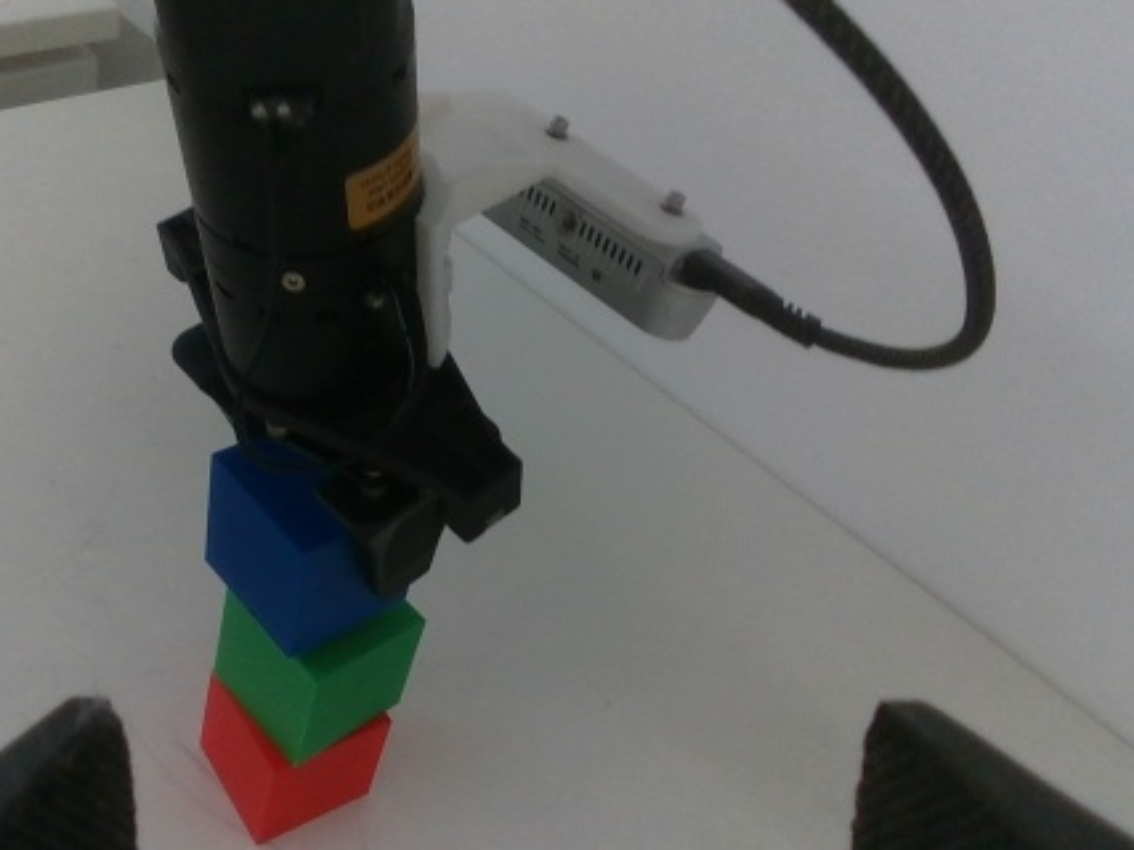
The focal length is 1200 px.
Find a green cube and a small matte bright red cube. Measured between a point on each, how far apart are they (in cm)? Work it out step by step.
Green cube: pixel (312, 697), depth ≈ 39.8 cm
Small matte bright red cube: pixel (282, 792), depth ≈ 44.1 cm
Gap across the image ≈ 4.6 cm
Depth gap = 44.1 - 39.8 = 4.3 cm
Straight-line distance = √(gap across the image² + depth gap²) = √(4.6² + 4.3²) = 6.3 cm
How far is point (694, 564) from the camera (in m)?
0.614
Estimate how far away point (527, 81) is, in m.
0.729
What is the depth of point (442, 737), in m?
0.512
